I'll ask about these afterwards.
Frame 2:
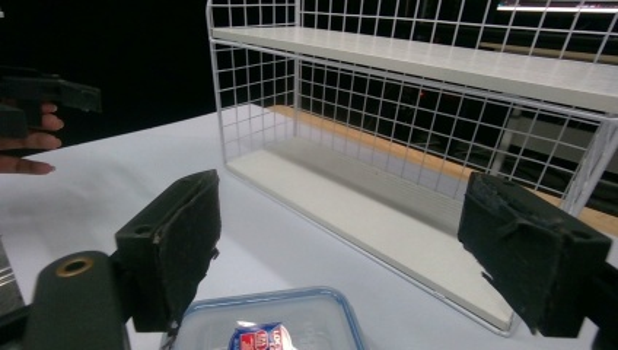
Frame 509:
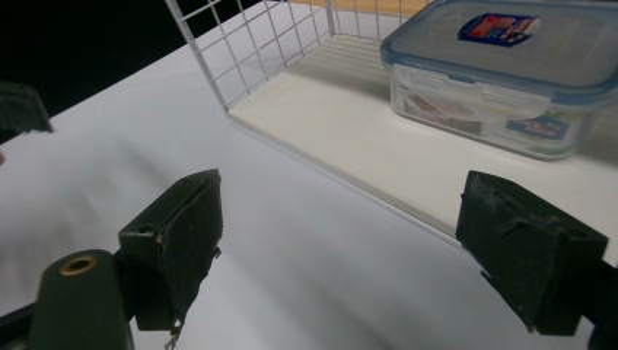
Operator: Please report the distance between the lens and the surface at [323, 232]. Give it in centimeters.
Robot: 19.5 cm.
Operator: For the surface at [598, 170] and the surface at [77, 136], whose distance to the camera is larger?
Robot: The surface at [77, 136].
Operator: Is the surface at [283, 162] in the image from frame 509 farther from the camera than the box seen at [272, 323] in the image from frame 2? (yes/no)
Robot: Yes.
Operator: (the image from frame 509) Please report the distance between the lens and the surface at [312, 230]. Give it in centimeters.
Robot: 19.8 cm.
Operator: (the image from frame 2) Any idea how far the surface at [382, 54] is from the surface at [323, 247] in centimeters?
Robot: 20.4 cm.
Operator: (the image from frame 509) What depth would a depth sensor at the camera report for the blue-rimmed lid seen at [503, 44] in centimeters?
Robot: 17.1 cm.
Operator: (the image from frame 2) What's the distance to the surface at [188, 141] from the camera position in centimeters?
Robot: 57.9 cm.
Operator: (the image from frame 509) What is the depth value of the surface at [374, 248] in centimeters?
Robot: 18.0 cm.
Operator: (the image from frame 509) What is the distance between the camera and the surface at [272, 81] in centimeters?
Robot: 30.8 cm.
